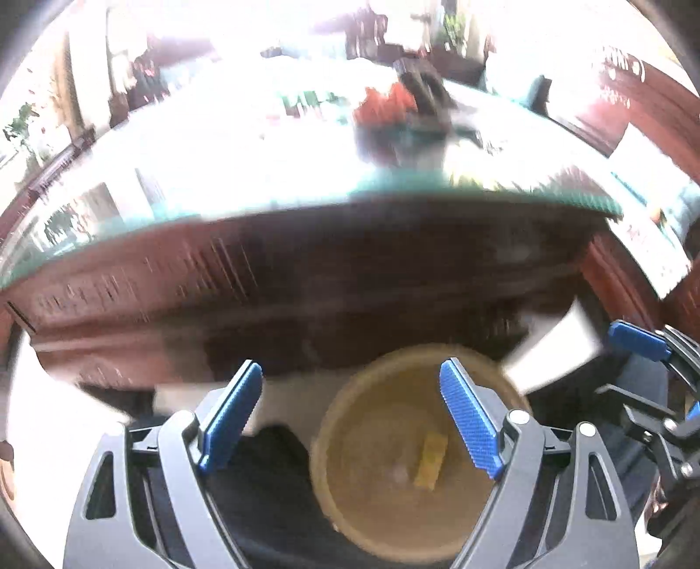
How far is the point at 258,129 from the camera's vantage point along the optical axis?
0.22 metres

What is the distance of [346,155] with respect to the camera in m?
0.18

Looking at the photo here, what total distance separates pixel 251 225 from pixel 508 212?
21.7 centimetres

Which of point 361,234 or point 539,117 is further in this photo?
point 539,117

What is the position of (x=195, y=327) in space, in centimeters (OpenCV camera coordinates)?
(-16.6, 3.7, 25.3)

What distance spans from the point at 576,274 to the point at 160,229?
1.777ft

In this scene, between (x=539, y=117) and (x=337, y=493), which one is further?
(x=539, y=117)

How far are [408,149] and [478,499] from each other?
448 millimetres

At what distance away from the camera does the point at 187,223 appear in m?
0.16

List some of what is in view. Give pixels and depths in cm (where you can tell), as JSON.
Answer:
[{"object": "dark wood table", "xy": [306, 280], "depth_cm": 24.5}, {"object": "yellow scrap", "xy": [431, 462], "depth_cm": 39.4}, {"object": "white paper", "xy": [551, 355], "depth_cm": 54.2}, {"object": "white floor", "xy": [57, 420]}, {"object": "round tan bin", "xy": [407, 455], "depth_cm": 40.6}]

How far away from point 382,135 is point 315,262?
0.423 ft

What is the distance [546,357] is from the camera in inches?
21.24

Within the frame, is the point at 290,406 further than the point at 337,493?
Yes

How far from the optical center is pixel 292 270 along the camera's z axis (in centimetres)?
23.2

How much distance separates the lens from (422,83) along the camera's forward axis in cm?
21.1

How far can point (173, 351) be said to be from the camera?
0.869ft

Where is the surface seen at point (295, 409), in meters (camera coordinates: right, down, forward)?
(-0.113, 0.238, 0.505)

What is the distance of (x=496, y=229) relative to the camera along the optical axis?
0.23 m
